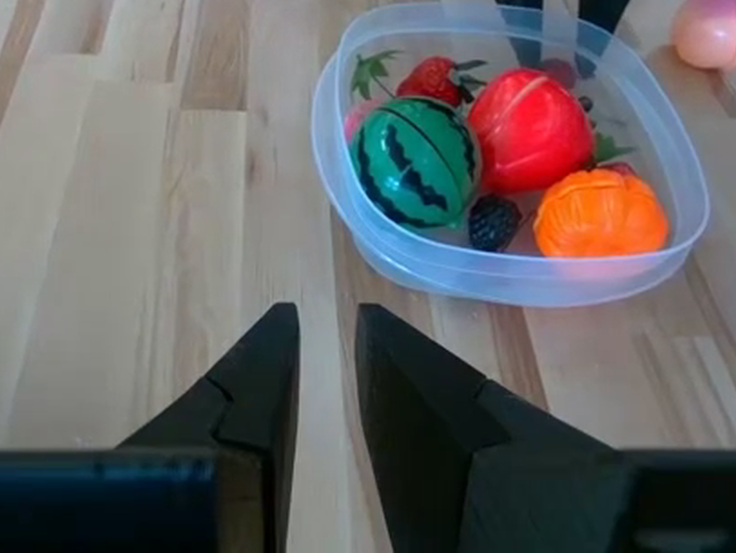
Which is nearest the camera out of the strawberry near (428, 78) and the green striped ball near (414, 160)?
the green striped ball
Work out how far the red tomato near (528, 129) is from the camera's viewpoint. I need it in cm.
25.4 centimeters
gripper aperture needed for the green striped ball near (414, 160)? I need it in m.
0.049 meters
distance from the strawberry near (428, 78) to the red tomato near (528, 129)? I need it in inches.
2.6 inches
